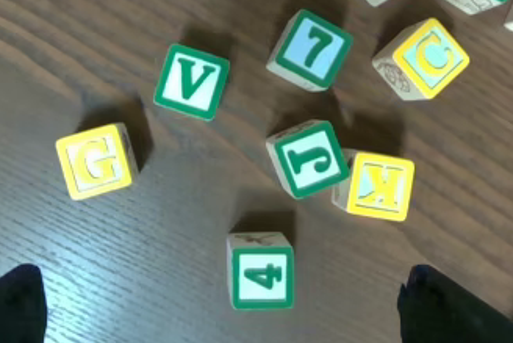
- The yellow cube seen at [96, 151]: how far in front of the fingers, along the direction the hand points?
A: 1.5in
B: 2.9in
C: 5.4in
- C
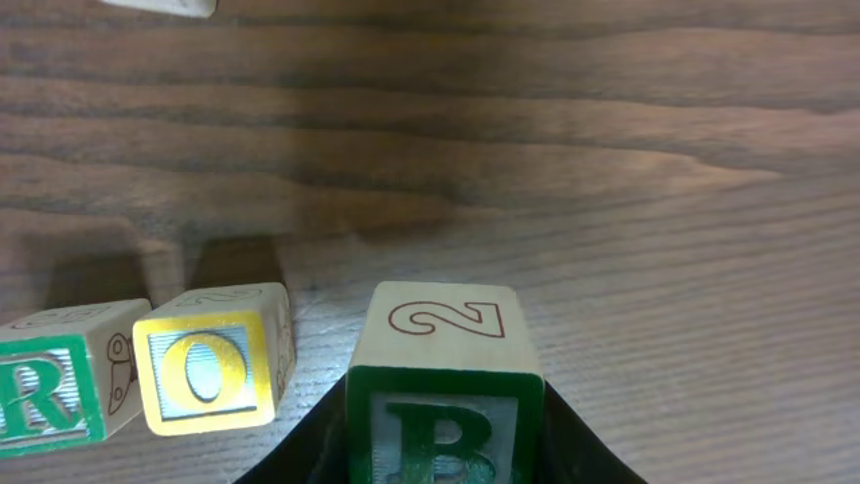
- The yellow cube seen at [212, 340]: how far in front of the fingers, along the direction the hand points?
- 0.5in
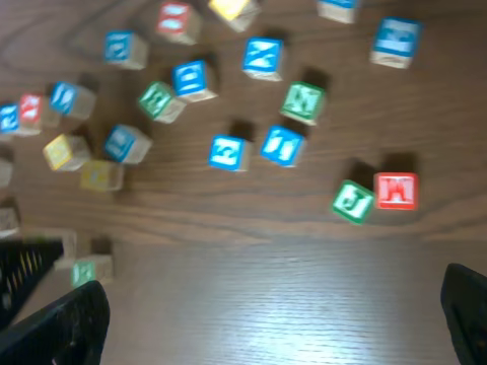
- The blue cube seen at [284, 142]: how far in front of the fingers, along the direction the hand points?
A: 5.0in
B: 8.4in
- B
